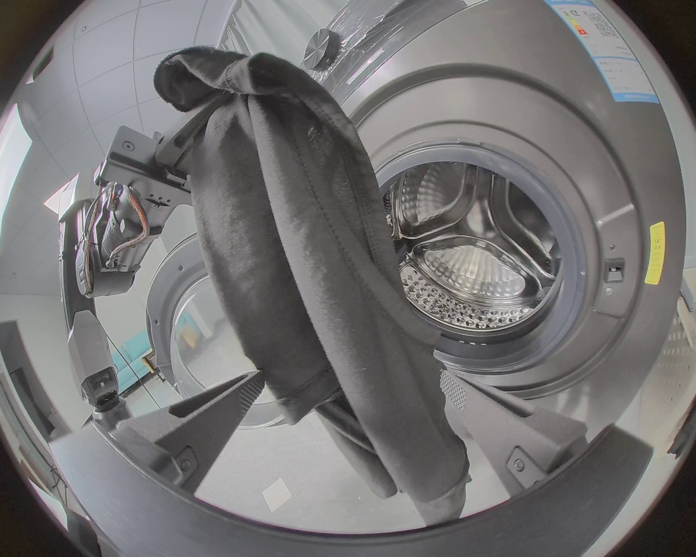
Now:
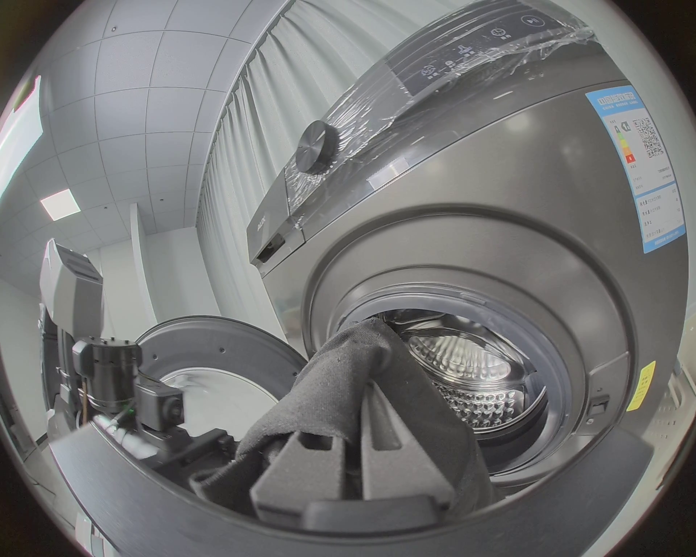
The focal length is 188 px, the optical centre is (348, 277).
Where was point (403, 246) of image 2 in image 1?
[405, 111]
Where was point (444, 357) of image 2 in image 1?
[458, 272]
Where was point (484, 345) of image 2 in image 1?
[499, 257]
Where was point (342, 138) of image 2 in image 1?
[344, 37]
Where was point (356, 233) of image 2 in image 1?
[363, 110]
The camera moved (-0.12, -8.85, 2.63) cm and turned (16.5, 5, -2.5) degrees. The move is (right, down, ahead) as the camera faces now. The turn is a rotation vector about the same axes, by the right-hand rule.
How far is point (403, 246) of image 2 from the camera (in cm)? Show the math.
In image 1: (405, 111)
Lens distortion: too large to triangulate
Depth by eye ≈ 16.8 cm
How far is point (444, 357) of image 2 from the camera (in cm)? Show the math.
In image 1: (458, 272)
Lens distortion: too large to triangulate
Depth by eye ≈ 47.8 cm
